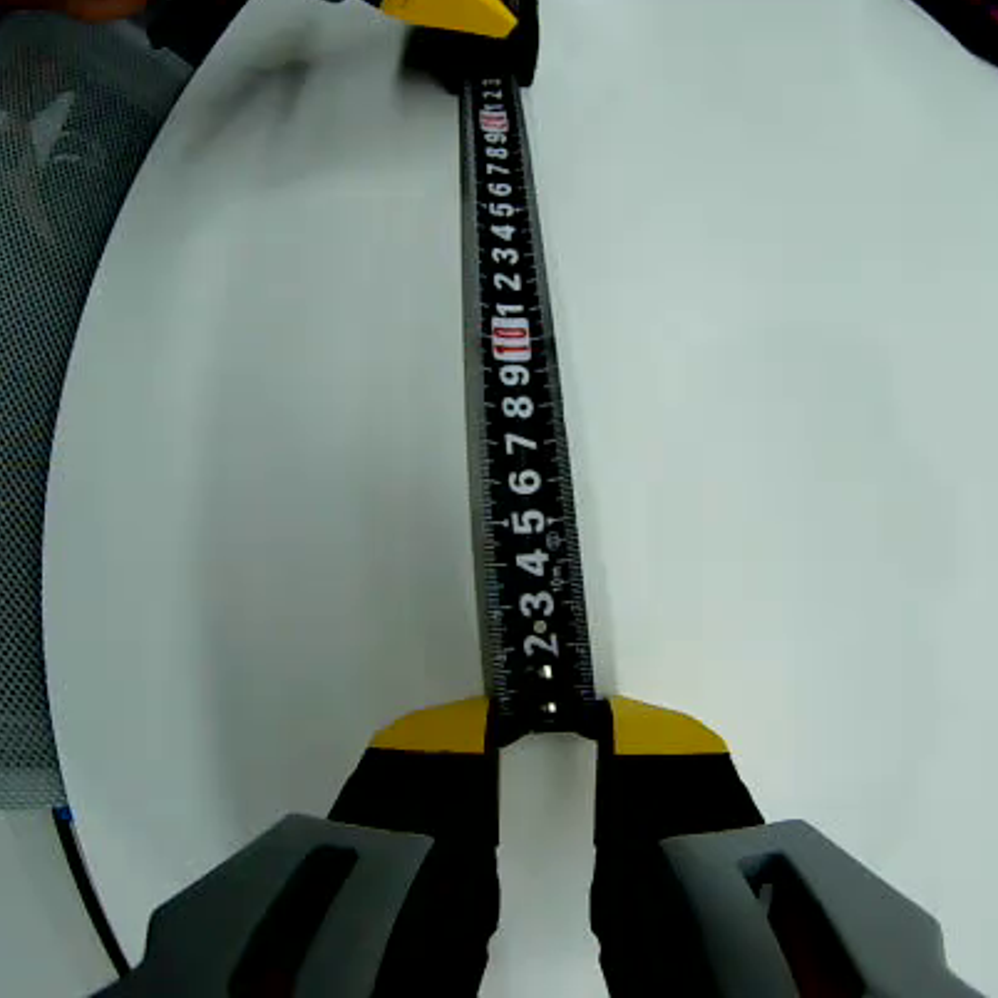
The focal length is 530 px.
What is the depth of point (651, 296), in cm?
15.4
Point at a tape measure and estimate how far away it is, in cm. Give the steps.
Position in the image: (525, 512)
Edge pixels: (469, 413), (563, 403)
Span in pixels = sqrt((563 - 469)^2 + (413 - 403)^2) = 95 px
Physical span: about 2.3 cm
Depth = focal length * physical span / span in pixels = 530 * 2.3 / 95 = 12.8 cm
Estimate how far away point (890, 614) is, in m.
0.126
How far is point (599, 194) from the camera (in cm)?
16.6
